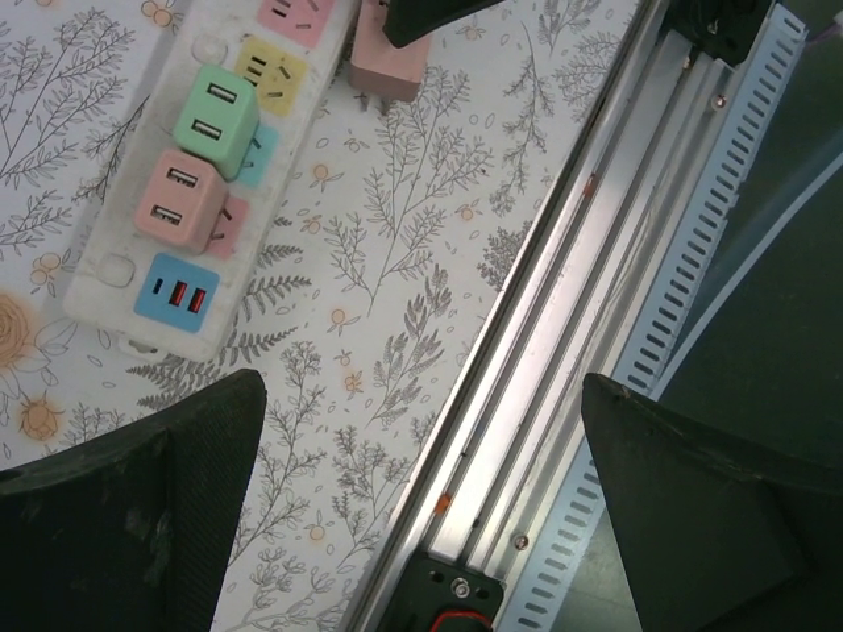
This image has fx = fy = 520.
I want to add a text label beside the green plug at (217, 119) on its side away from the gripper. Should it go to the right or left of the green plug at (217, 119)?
left
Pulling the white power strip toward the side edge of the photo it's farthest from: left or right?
right
